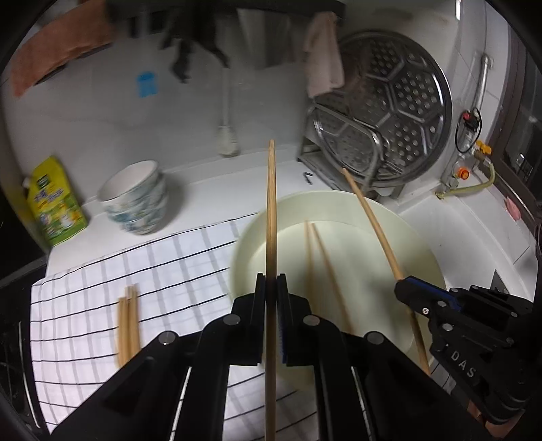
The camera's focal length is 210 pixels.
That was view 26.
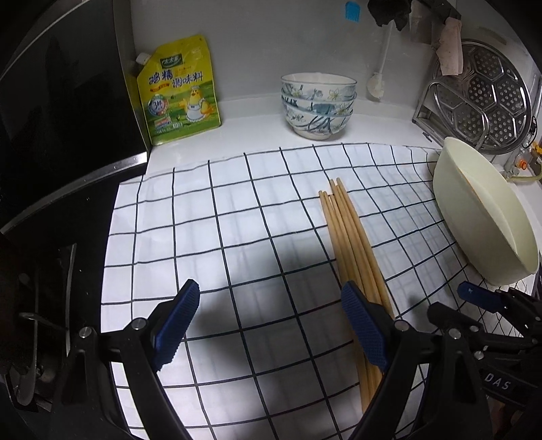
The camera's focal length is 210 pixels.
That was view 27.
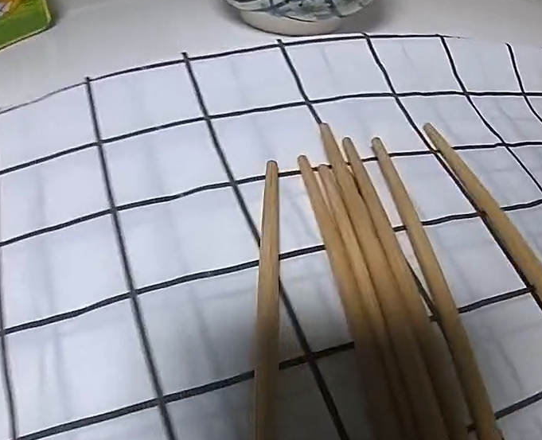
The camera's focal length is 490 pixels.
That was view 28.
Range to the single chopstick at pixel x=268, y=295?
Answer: 6.2 in
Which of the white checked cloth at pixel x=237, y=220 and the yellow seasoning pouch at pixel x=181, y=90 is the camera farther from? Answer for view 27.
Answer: the yellow seasoning pouch
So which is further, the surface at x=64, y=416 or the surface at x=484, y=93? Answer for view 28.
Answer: the surface at x=484, y=93
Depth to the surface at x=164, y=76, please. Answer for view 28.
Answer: 8.7 in
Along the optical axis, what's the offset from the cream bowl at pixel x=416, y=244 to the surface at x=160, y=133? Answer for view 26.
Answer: 2.4 in
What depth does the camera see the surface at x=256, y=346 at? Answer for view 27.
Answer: 5.7 in
